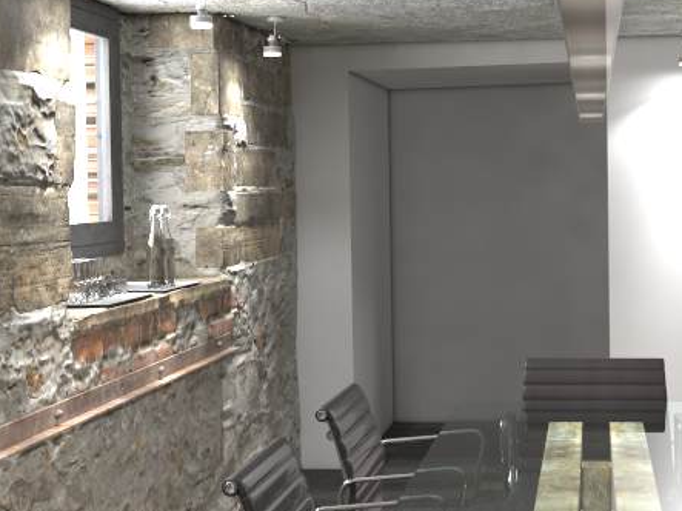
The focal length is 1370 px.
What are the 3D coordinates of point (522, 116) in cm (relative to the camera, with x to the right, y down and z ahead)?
(108, -83, 807)

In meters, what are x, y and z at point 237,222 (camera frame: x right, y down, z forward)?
(-0.43, -0.14, 5.81)

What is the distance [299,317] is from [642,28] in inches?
88.1

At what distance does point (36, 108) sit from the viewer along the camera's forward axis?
12.3 ft

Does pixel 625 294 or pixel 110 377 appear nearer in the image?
pixel 110 377

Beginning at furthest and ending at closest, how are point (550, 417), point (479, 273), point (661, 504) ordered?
1. point (479, 273)
2. point (550, 417)
3. point (661, 504)

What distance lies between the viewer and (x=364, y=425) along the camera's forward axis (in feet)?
13.1

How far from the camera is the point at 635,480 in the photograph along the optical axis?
128 inches

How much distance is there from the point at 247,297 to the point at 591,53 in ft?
13.1

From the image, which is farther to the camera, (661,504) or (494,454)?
(494,454)

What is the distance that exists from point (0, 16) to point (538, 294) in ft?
16.6

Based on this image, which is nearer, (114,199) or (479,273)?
(114,199)

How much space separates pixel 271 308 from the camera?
644 cm

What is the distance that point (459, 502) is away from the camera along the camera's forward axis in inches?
122

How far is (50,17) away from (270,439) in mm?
2942

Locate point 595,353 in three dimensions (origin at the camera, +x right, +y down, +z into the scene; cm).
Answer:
(151, 58, 806)

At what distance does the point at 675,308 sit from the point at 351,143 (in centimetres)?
182

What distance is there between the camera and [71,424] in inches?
151

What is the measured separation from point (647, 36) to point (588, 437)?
3.28m

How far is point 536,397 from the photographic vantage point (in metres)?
4.58

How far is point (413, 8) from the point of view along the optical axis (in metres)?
5.51

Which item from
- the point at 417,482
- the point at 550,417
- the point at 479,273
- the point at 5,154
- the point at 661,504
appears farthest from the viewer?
the point at 479,273

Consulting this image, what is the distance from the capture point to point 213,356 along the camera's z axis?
5.30 m
